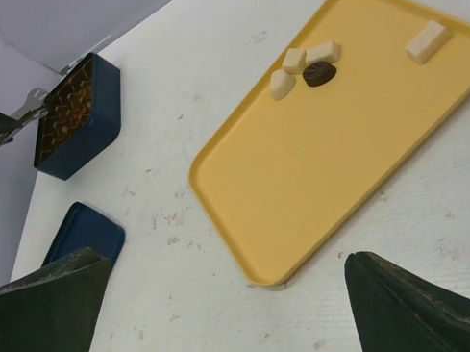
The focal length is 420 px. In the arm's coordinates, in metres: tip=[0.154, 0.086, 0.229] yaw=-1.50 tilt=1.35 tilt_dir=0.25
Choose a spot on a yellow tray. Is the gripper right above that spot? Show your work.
Yellow tray: pixel (302, 154)
Where the gripper would land: (421, 326)
Error right in the picture ≈ -0.089 m
Error up in the picture ≈ 0.184 m
Picture right, in the arm's axes = (cos(yaw), sin(yaw)) = (cos(-1.50), sin(-1.50)) = (0.071, -0.997)
Picture up, in the arm's axes = (-sin(yaw), cos(yaw)) = (0.997, 0.071)
Move = error right × picture right + error up × picture up = -0.089 × (0.071, -0.997) + 0.184 × (0.997, 0.071) = (0.177, 0.102) m
Goal = tip + move = (0.154, 0.086) + (0.177, 0.102) = (0.331, 0.188) m
Length of the move = √(0.177² + 0.102²) = 0.204 m
Lined up (within 0.02 m)? 0.204 ≥ 0.02, so no
